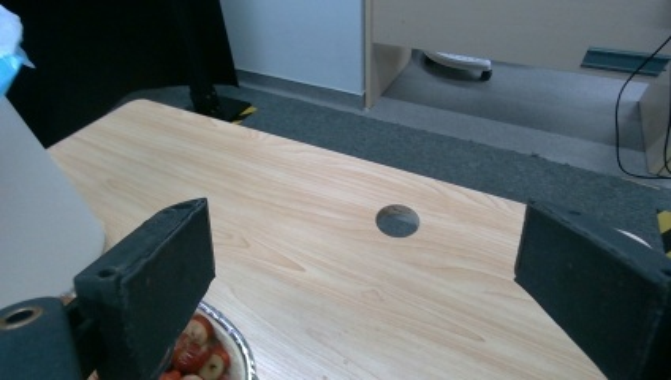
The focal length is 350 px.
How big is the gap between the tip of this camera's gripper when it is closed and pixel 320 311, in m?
0.235

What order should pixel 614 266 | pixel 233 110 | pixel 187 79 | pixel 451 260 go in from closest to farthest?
pixel 614 266 → pixel 451 260 → pixel 187 79 → pixel 233 110

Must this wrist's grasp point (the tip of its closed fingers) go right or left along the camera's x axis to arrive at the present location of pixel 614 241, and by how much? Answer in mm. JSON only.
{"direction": "right", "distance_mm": 46}

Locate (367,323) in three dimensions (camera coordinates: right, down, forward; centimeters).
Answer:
(3.0, 12.1, 30.9)

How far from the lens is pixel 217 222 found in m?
0.408

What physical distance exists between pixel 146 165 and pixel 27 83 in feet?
3.848

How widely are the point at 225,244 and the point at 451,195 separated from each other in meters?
0.272

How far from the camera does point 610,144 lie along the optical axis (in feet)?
4.493

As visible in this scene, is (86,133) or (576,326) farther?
(86,133)

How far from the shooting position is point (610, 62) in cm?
111.3

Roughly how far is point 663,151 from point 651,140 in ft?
0.359

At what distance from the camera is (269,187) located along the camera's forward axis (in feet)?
1.462

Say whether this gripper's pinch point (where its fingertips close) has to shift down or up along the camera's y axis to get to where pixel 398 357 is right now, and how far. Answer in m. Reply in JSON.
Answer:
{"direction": "down", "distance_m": 0.134}

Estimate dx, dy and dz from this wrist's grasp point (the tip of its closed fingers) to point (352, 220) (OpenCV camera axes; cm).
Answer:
(1.1, 2.9, 28.6)

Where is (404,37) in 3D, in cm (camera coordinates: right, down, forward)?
(28.2, -61.7, 138.4)

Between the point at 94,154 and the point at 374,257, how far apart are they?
1.508 feet

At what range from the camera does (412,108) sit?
5.377 feet

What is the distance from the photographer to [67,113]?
1.388 meters

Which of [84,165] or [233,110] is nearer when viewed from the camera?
[84,165]

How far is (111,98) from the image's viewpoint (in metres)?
1.535

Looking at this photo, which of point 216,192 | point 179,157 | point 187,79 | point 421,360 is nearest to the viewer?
point 421,360

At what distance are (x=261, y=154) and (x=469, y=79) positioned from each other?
162.2 cm

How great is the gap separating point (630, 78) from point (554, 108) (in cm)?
46.4

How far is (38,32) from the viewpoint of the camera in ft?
4.014

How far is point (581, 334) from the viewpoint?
72 millimetres

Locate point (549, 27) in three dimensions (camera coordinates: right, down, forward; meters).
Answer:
(0.712, -0.536, 1.126)

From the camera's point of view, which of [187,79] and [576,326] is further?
[187,79]
